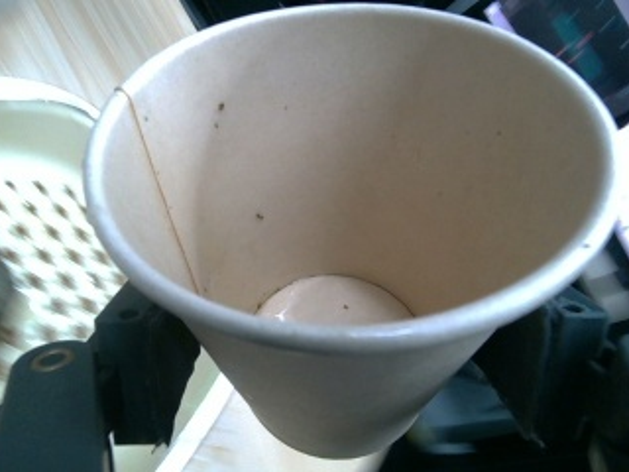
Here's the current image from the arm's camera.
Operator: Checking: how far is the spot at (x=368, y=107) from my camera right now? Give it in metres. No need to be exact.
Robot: 0.09
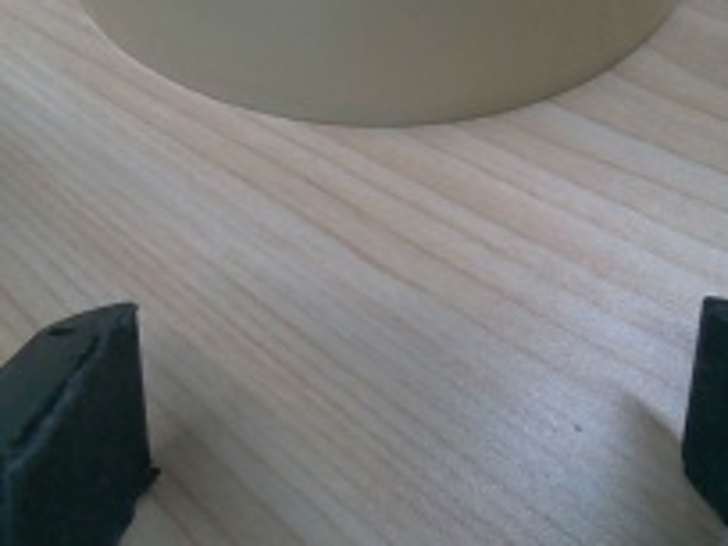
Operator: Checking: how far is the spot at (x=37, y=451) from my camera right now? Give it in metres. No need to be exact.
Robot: 0.06
